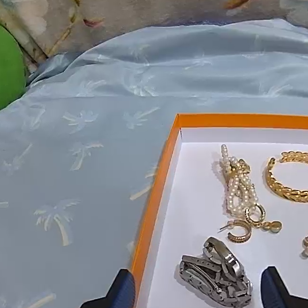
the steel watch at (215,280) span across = 1.5 inches.
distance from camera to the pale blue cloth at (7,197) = 9.4 inches.
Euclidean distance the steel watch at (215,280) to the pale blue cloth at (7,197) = 8.4 inches.
